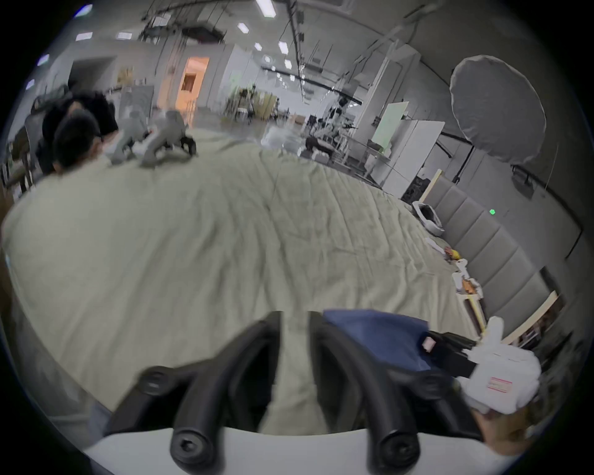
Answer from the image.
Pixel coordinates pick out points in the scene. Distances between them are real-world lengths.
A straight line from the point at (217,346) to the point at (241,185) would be thirty-eight centimetres long.
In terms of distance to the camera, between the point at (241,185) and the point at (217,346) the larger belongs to the point at (241,185).
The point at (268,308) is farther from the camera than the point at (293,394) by seven centimetres.
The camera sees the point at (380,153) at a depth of three hundred twenty-four centimetres.
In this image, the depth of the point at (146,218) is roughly twenty-three centimetres.
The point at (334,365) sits seven centimetres from the camera.
